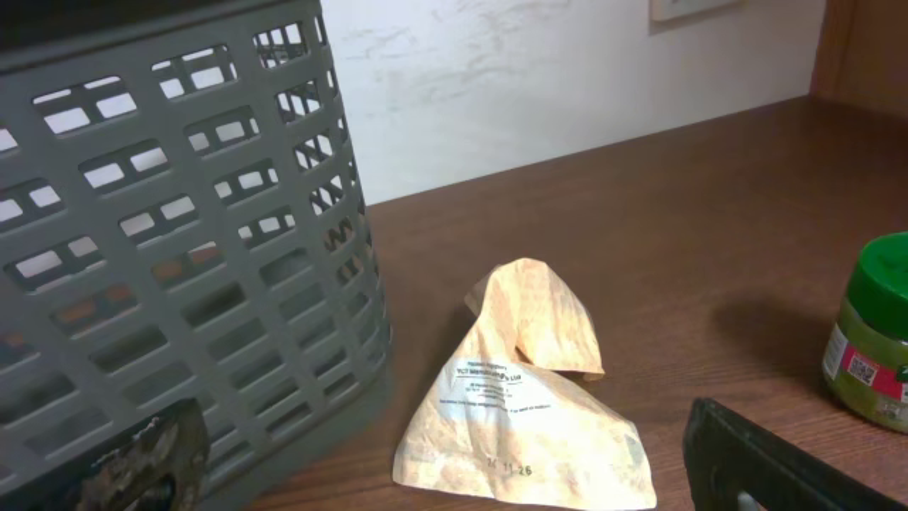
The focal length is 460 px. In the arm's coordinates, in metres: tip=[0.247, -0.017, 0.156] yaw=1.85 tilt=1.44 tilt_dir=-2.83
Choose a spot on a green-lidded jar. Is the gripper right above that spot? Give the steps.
Green-lidded jar: pixel (866, 361)
Where the gripper would land: below the picture
Error right in the picture ≈ 0.184 m
Error up in the picture ≈ 0.104 m
Picture right, in the arm's axes = (cos(yaw), sin(yaw)) = (cos(1.85), sin(1.85)) = (-0.276, 0.961)
Picture up, in the arm's axes = (-sin(yaw), cos(yaw)) = (-0.961, -0.276)
Move = error right * picture right + error up * picture up = 0.184 * (-0.276, 0.961) + 0.104 * (-0.961, -0.276) = (-0.151, 0.148) m
New position = tip + move = (0.247, -0.017) + (-0.151, 0.148) = (0.096, 0.131) m
Length of the move = sqrt((-0.151)^2 + 0.148^2) = 0.211 m
Lined up (within 0.02 m)? 0.211 >= 0.02, so no
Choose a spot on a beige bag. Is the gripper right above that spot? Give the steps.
Beige bag: pixel (515, 440)
Where the gripper would land: below the picture
Error right in the picture ≈ 0.005 m
Error up in the picture ≈ 0.087 m
Picture right, in the arm's axes = (cos(yaw), sin(yaw)) = (cos(1.85), sin(1.85)) = (-0.276, 0.961)
Picture up, in the arm's axes = (-sin(yaw), cos(yaw)) = (-0.961, -0.276)
Move = error right * picture right + error up * picture up = 0.005 * (-0.276, 0.961) + 0.087 * (-0.961, -0.276) = (-0.085, -0.019) m
New position = tip + move = (0.247, -0.017) + (-0.085, -0.019) = (0.162, -0.036) m
Length of the move = sqrt((-0.085)^2 + (-0.019)^2) = 0.087 m
Lined up (within 0.02 m)? 0.087 >= 0.02, so no
